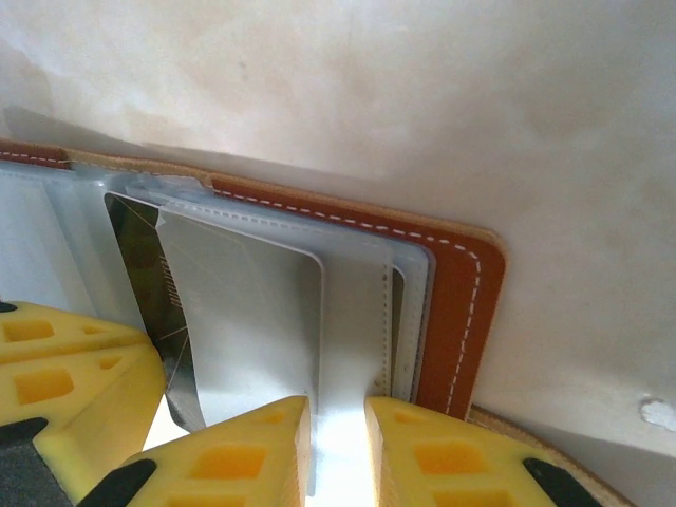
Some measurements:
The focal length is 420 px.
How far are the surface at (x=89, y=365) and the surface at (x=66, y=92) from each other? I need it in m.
0.064 m
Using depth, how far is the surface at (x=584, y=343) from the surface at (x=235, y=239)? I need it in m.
0.064 m
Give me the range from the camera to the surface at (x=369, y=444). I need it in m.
0.092 m
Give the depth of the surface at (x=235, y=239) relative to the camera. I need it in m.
0.079 m
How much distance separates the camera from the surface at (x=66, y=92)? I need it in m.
0.096 m
